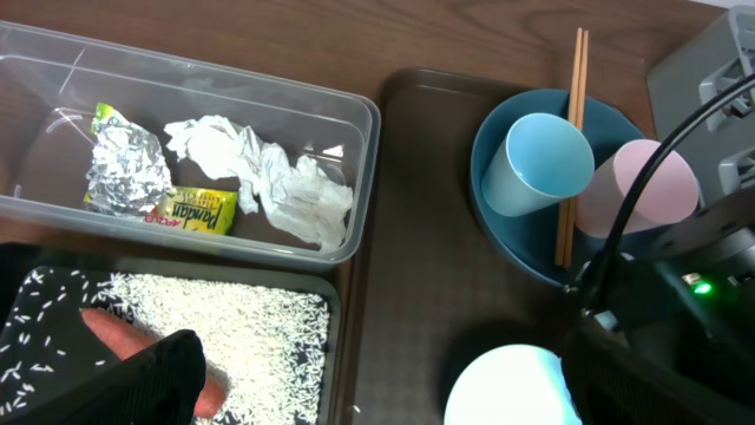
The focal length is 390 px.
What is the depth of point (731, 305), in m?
0.142
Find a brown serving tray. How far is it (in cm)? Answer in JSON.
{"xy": [446, 302], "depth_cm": 34.8}
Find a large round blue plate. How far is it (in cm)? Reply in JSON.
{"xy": [520, 235], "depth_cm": 37.4}
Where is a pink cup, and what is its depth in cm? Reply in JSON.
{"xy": [667, 204], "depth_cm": 31.5}
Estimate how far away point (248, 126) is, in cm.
31.8
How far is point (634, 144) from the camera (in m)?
0.325
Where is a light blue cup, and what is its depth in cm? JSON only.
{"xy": [540, 169], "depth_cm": 35.7}
